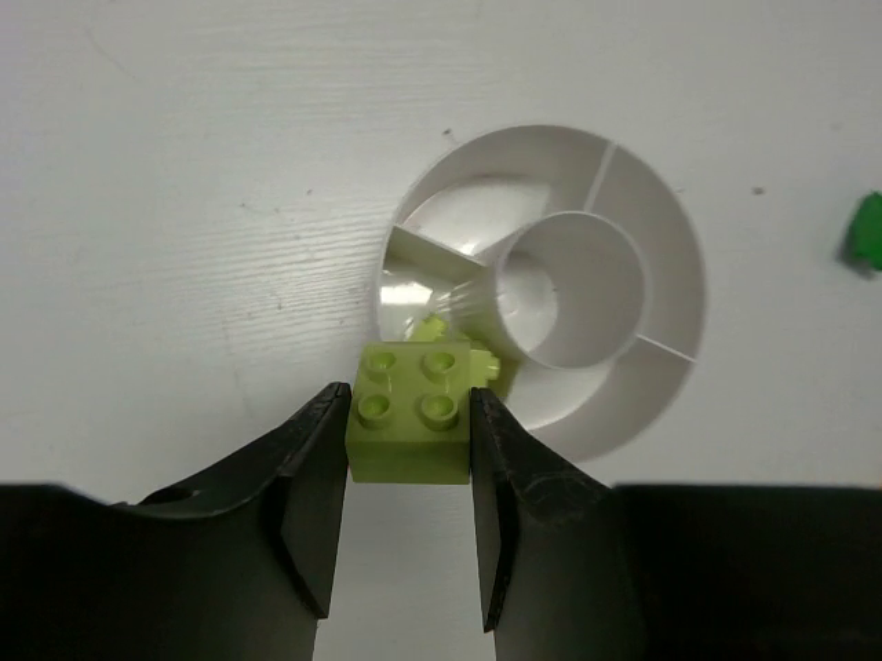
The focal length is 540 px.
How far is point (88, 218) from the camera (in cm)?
29.2
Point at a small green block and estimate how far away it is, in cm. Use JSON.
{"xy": [864, 233], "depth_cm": 34.5}
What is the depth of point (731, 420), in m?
0.347
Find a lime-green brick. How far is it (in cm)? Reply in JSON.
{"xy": [408, 412], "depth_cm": 13.8}
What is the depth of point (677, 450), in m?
0.341
